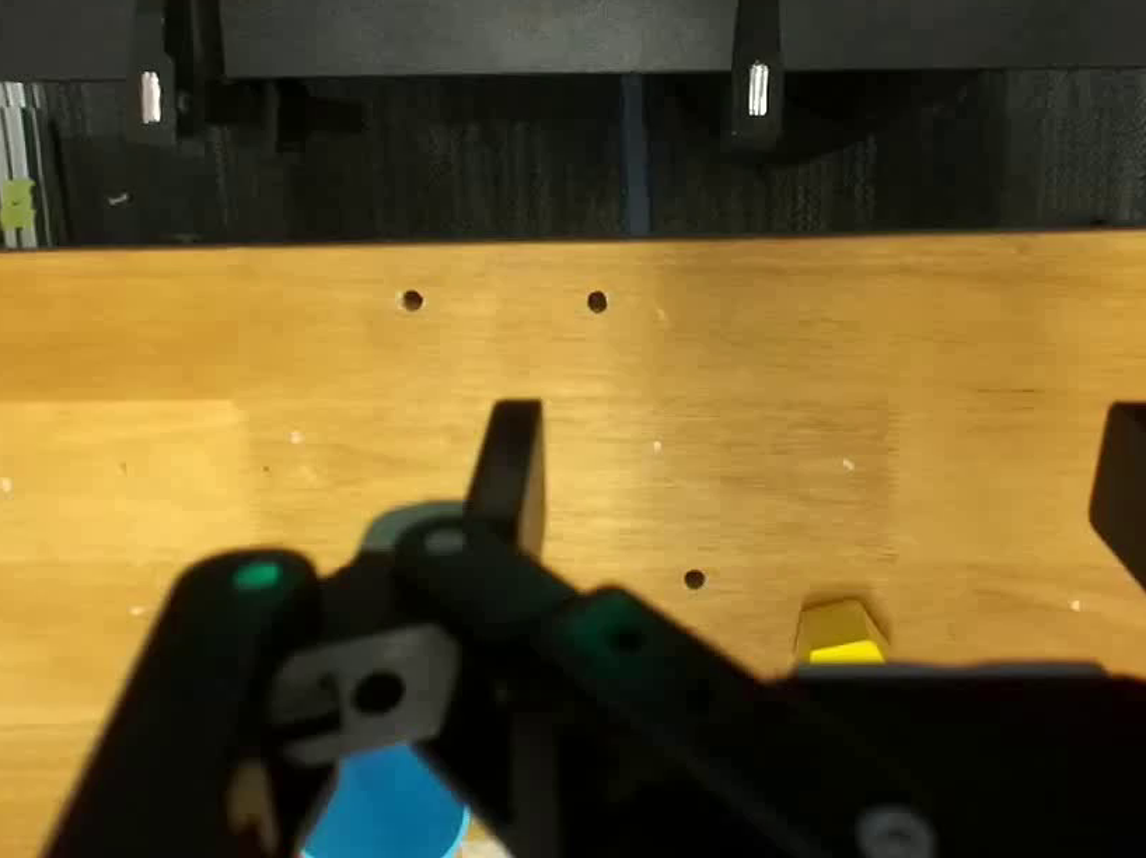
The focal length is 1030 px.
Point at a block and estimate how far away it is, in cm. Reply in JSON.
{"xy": [839, 634], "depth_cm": 43.4}
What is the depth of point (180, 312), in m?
0.453
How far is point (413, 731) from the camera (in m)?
0.116
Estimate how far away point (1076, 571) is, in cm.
44.5
